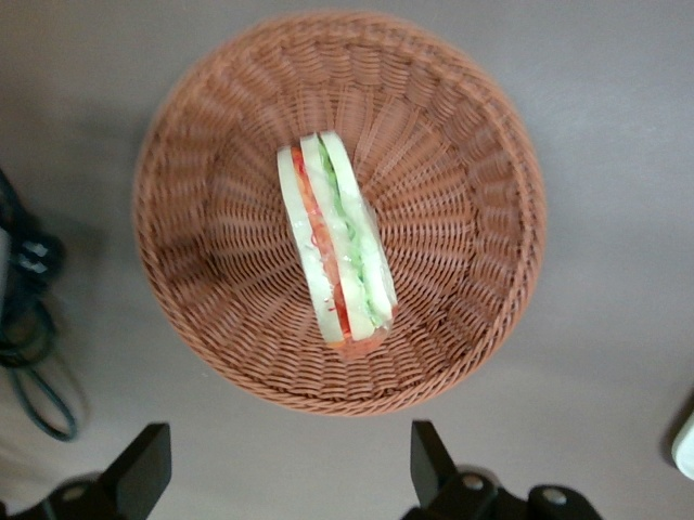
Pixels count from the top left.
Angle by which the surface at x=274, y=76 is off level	53 deg
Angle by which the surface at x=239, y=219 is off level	11 deg
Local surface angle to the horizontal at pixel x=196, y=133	51 deg
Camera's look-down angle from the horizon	72 deg
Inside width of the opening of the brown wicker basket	10.7 inches
